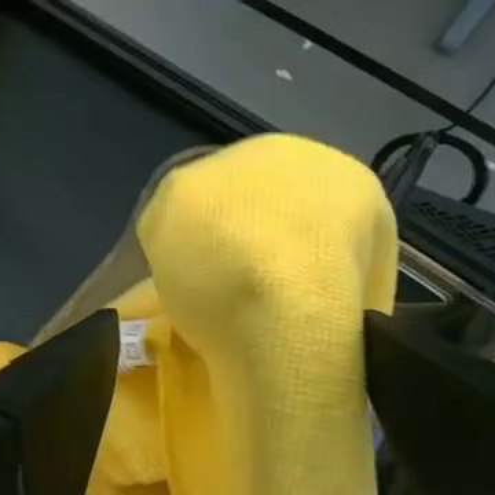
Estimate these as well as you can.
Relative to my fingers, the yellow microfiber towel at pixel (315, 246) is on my right.
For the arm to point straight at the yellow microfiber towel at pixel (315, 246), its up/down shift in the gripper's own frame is 2.2 cm up.
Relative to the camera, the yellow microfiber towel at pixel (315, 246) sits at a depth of 9.8 cm.
